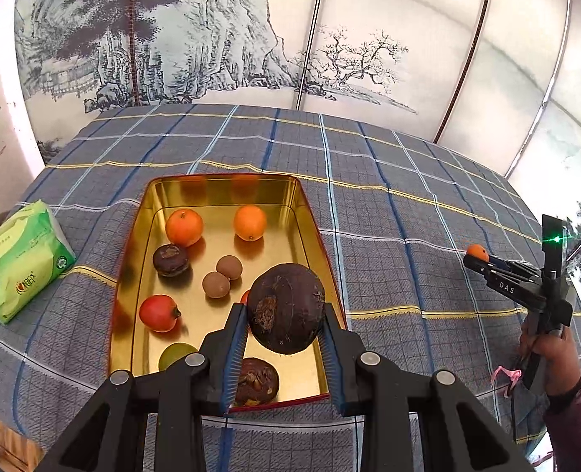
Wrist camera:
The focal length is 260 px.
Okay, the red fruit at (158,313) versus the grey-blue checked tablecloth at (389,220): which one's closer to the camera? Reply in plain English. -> Of the grey-blue checked tablecloth at (389,220) and the red fruit at (158,313), the one nearer the lens is the red fruit.
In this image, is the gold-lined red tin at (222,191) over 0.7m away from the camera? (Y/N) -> N
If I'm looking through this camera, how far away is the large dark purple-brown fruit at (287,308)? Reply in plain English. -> The depth at the large dark purple-brown fruit at (287,308) is 0.10m.
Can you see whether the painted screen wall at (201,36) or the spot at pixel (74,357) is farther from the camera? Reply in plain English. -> Between the painted screen wall at (201,36) and the spot at pixel (74,357), the greater distance from the camera belongs to the painted screen wall at (201,36).
